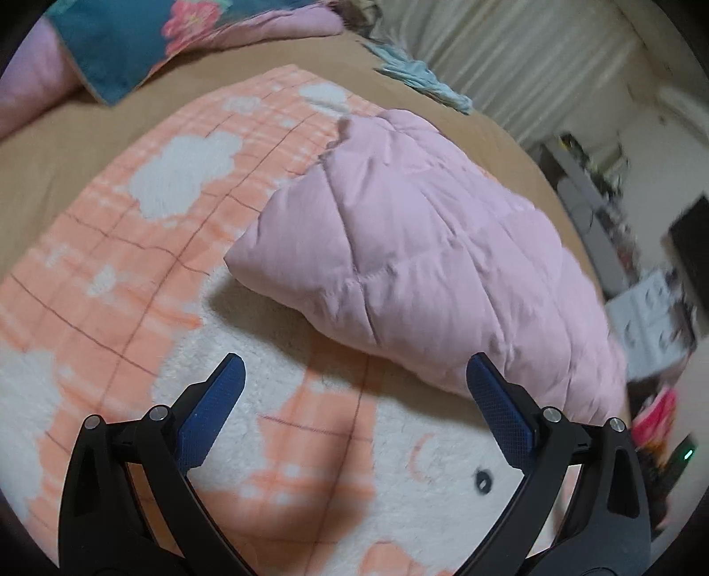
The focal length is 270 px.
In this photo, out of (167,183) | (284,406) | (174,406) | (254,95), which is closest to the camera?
(174,406)

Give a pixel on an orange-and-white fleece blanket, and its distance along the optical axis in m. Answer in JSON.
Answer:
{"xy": [146, 247], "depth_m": 0.160}

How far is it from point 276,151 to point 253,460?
11.63 inches

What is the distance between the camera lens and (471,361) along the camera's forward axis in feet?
0.345

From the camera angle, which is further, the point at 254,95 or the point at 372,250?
the point at 254,95

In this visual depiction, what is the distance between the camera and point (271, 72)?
1.256 ft

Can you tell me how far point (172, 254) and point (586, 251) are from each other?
207.5 cm

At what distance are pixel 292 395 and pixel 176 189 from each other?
8.01 inches

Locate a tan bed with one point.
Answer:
(58, 160)

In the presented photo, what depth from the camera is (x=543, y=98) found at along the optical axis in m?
1.644

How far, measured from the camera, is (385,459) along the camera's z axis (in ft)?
0.447

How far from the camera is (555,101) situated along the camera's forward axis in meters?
1.612

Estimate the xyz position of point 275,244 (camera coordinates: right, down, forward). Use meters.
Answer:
(-0.041, -0.019, 0.136)

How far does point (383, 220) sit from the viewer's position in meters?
0.136

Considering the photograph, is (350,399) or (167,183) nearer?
(350,399)

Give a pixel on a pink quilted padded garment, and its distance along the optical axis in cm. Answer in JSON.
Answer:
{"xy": [421, 247], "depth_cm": 14.0}

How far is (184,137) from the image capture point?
0.234 m

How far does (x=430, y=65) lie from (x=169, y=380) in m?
2.686

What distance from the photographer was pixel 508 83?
5.505 feet

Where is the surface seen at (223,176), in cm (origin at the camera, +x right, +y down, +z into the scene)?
(-12.6, -10.3, 22.9)

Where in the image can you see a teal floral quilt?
[124, 40]
